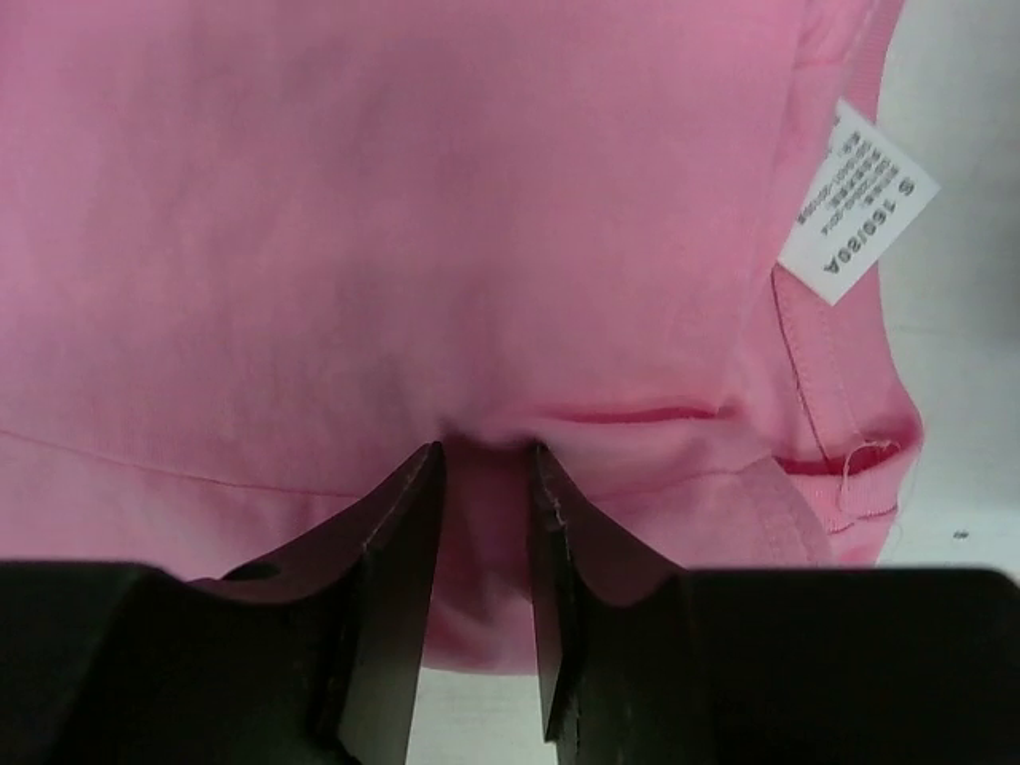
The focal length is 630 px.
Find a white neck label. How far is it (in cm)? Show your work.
Position in the image: (856, 200)
Edges: (786, 268), (891, 142)
Size in the image = √((891 − 786)² + (268 − 142)²) = 164 px
Real size ≈ 3.3 cm
Depth = focal length × real size / size in the image = 630 × 3.3 / 164 = 12.7 cm
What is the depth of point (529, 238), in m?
0.13
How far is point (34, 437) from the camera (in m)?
0.14
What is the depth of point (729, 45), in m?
0.12
